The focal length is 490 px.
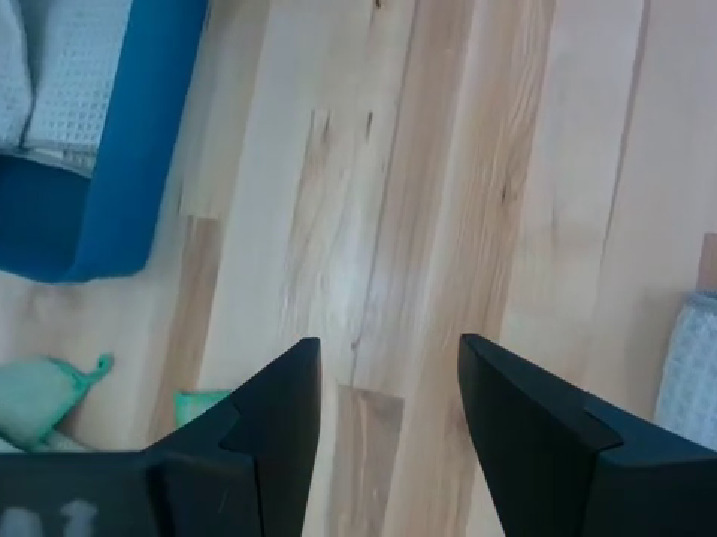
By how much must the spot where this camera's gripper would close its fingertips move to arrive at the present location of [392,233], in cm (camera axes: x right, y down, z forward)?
(1.3, -4.0, 17.2)

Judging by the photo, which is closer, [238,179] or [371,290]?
[371,290]

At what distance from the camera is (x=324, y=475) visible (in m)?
0.279

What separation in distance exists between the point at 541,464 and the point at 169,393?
0.285 metres

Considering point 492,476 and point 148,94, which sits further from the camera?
point 148,94

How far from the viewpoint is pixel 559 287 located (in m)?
0.258

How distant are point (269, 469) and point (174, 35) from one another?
0.305 m

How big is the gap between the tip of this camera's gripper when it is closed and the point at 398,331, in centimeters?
16.8

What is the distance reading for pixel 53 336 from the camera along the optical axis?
33.3 centimetres

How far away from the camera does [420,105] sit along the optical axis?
0.284m

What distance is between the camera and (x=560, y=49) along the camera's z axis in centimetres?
26.8

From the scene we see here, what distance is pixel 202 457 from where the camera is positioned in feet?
0.183

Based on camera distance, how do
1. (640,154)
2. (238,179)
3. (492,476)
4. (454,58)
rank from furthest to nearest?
(238,179) → (454,58) → (640,154) → (492,476)

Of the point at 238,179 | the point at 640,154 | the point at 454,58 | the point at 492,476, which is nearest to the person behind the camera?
the point at 492,476

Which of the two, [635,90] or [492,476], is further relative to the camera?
[635,90]

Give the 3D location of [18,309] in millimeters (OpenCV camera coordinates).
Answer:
(-249, 30, 343)

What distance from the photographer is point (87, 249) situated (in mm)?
258

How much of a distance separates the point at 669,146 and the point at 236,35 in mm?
265

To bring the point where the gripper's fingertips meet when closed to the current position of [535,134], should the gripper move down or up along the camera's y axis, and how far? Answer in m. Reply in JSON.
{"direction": "up", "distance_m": 0.093}

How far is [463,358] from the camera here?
0.336ft

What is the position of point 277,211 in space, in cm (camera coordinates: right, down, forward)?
(-5.1, -3.6, 30.0)

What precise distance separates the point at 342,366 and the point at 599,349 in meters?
0.137

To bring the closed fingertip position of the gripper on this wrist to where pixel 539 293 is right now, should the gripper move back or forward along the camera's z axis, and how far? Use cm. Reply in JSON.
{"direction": "forward", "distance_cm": 15.0}

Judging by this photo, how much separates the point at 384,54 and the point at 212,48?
11.9 cm

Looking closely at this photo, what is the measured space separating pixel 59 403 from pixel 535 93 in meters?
0.351

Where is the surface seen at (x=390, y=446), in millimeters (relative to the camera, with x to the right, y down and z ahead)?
(18, 100, 271)

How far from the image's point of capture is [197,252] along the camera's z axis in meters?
0.311
